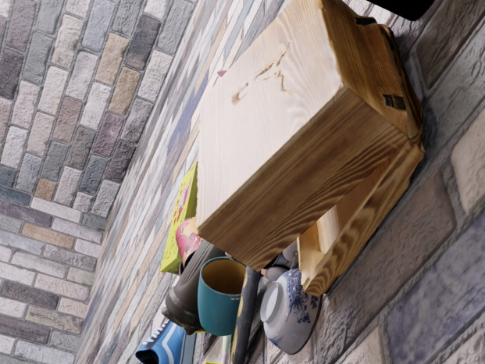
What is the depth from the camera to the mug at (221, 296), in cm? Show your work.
Edges: (225, 256), (210, 334)
True size parallel to the image plane ≈ 12.1 cm
Apparent size = √((225 - 210)² + (334 - 256)²) = 79 px
Focal length ≈ 720 px
Depth = focal length × true size / apparent size = 720 × 12.1 / 79 = 110.3 cm
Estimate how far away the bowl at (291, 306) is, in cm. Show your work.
Edges: (292, 268), (291, 354)
True size parallel to the image plane ≈ 10.7 cm
Apparent size = √((292 - 291)² + (354 - 268)²) = 86 px
Depth = focal length × true size / apparent size = 720 × 10.7 / 86 = 89.6 cm
